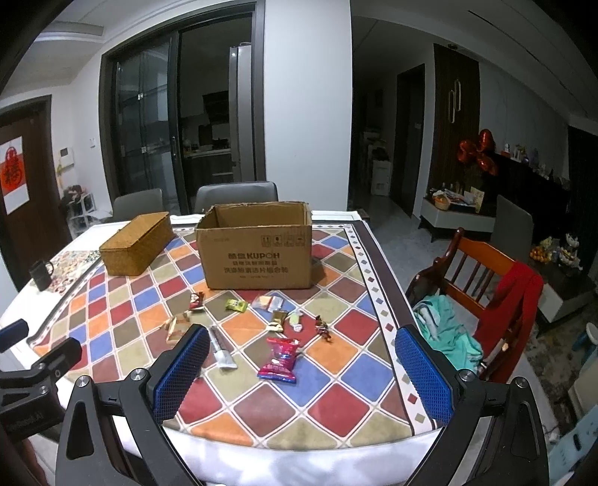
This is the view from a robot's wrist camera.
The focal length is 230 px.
Input: Depth to the point at [225, 108], please. Reply in plain English.
Output: About 302 cm from the camera.
Input: camera-to-point at [434, 103] minus camera-to-open box located at [258, 258]? Reply in plain English.
Output: The gap is 133 cm.
Input: Of the point at [132, 332] and the point at [483, 291], which is a longer way from the camera? Reply in plain English.
Output: Farther: the point at [483, 291]
Input: In terms of distance to the camera, which is greater: the point at [407, 193] or the point at [242, 140]? Reply in plain English.
Output: The point at [407, 193], I'd say.
Input: what is distance of the point at [122, 161] to the camera
Reply in plain English.
Output: 151 cm.
